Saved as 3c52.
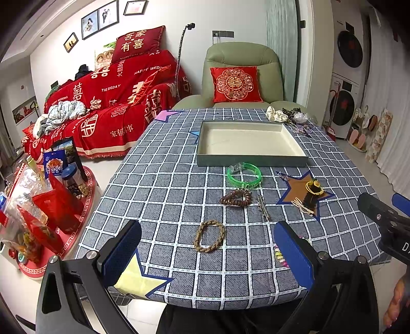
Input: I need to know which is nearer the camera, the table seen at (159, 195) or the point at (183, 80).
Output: The table seen at (159, 195)
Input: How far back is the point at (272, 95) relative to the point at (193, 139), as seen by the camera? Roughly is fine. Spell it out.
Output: Seventy-two centimetres
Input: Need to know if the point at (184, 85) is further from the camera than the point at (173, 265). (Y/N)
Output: Y
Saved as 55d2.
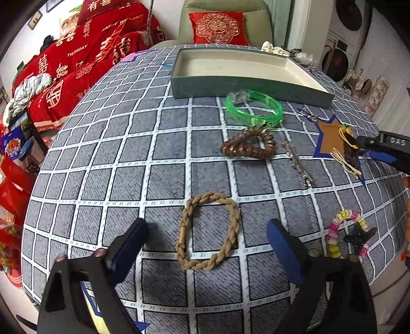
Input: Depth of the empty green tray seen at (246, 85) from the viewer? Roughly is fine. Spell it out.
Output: Nineteen centimetres
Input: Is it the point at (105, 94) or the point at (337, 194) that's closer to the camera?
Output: The point at (337, 194)
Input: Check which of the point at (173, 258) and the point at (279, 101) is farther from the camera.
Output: The point at (279, 101)
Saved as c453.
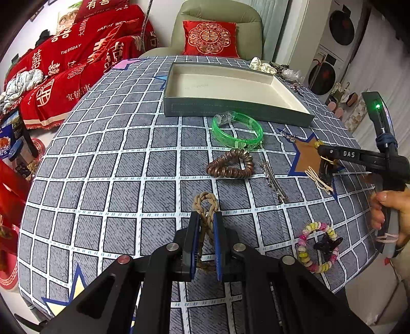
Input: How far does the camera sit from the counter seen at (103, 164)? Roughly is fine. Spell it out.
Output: Seventeen centimetres
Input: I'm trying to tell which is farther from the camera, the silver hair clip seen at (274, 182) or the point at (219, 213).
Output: The silver hair clip seen at (274, 182)
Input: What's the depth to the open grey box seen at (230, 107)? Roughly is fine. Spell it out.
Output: Twenty-three centimetres
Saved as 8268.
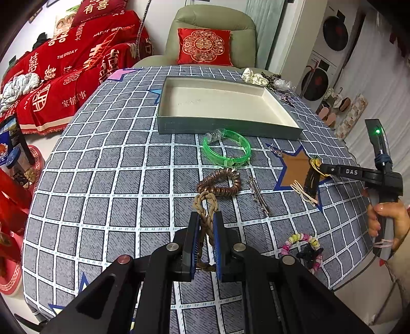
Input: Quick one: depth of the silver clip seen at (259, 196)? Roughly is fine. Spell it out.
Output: Twenty centimetres
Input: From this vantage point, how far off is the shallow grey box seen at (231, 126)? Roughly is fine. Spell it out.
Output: Twenty-six centimetres
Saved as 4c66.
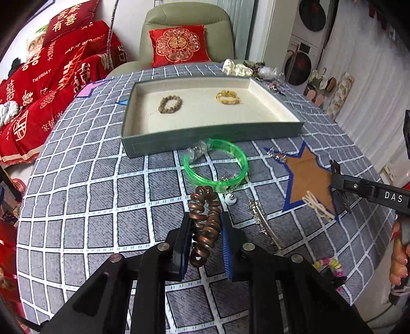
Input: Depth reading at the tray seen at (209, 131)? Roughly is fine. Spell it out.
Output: Nineteen centimetres
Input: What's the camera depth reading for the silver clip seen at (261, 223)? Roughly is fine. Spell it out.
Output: Fifteen centimetres
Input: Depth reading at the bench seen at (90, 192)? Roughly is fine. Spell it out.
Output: Fifteen centimetres
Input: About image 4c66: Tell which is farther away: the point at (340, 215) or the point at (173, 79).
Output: The point at (173, 79)
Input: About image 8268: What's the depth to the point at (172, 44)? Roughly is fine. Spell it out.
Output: Ninety-three centimetres
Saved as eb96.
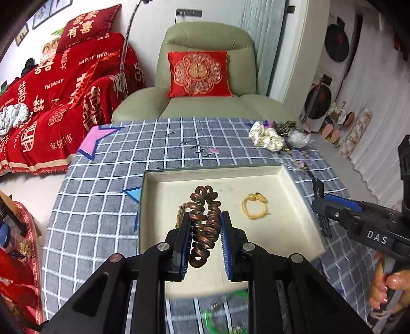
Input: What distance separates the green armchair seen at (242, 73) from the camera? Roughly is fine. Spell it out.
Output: Ninety-eight centimetres
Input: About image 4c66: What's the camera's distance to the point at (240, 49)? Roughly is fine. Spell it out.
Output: One hundred five centimetres
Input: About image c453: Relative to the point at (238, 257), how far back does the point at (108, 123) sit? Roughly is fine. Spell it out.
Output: Fourteen centimetres
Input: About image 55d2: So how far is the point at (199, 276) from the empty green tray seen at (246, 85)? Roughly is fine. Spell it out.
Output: Twenty-three centimetres
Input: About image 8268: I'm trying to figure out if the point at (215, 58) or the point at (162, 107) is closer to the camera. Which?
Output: The point at (162, 107)
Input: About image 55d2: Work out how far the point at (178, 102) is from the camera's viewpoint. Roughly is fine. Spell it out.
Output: Twenty centimetres
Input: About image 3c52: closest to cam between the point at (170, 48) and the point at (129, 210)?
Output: The point at (129, 210)
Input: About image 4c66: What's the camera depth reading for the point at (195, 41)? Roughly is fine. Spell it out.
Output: Eighty-two centimetres
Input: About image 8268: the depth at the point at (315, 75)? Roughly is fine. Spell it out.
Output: One hundred twenty-seven centimetres
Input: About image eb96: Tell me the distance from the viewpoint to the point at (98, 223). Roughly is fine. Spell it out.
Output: Twenty-two centimetres
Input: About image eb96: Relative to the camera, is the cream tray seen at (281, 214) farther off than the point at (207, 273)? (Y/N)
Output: Y
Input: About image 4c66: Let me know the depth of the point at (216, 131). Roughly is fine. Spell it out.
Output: Twenty centimetres
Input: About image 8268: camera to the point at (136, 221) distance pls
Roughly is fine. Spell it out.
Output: Sixteen centimetres
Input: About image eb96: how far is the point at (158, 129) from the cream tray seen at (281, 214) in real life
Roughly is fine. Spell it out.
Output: Thirty-eight centimetres
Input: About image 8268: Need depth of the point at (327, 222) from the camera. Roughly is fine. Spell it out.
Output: Nineteen centimetres
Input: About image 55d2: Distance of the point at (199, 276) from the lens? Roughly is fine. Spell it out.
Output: Ten centimetres
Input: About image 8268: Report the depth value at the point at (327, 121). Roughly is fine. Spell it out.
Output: One hundred seventy-two centimetres
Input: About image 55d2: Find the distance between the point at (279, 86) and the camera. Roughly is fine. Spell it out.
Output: Nineteen centimetres
